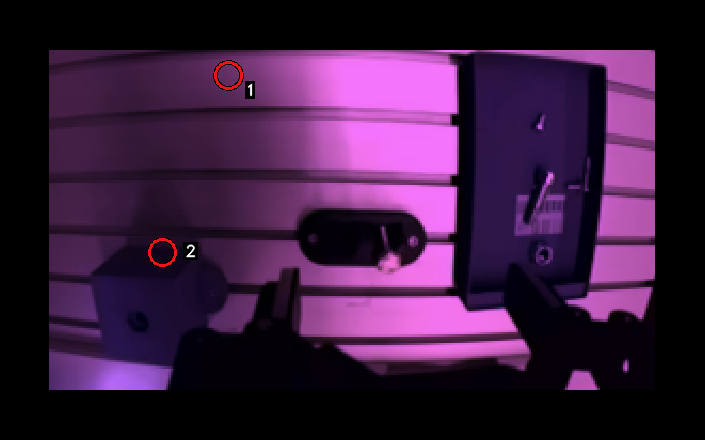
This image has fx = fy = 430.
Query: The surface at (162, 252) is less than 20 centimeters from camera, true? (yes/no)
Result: no
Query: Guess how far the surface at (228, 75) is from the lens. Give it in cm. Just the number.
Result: 31.3
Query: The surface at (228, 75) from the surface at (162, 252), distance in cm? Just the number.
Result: 15.5
